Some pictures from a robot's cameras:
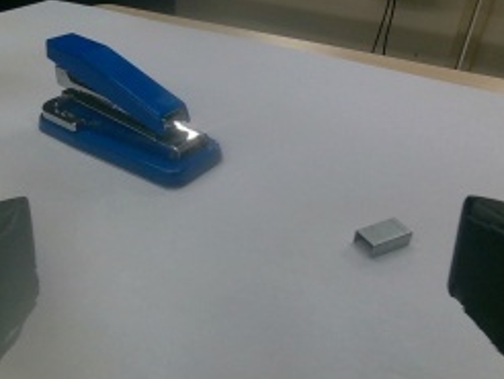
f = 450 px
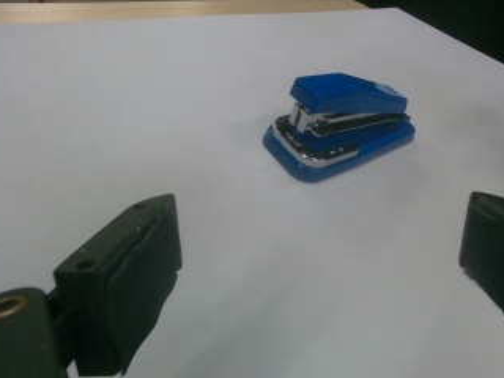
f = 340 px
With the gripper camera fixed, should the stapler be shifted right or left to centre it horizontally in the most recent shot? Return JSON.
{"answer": "left"}

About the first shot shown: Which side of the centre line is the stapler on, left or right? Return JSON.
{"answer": "left"}

